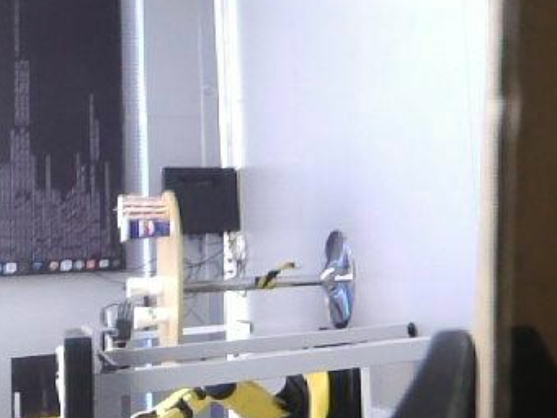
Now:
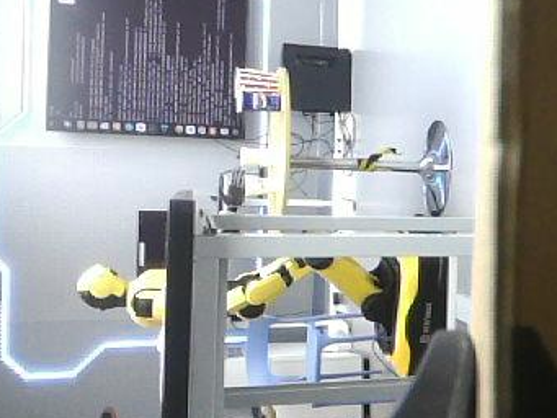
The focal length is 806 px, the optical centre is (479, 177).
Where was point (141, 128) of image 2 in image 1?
[11, 268]
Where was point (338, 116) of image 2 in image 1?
[228, 236]
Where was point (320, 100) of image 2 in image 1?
[208, 221]
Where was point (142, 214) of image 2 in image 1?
[16, 362]
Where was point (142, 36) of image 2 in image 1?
[9, 172]
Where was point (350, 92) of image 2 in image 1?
[238, 210]
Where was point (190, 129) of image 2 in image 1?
[65, 265]
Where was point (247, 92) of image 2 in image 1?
[132, 220]
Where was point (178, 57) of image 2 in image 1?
[50, 191]
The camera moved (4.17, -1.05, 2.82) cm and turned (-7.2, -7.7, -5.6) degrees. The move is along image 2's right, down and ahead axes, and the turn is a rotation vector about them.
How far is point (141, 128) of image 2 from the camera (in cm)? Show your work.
Match in image 1: (11, 268)
Lens distortion: too large to triangulate
Estimated depth ≈ 597.1 cm
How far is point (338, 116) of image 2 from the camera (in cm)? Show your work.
Match in image 1: (228, 236)
Lens distortion: small
Corrected for the turn = (228, 236) rotated by (7.2, 7.7, 5.6) degrees = (343, 116)
Parallax in x = 343 − 338 = 5 px, too small to triangulate
Estimated depth ≈ 615.2 cm
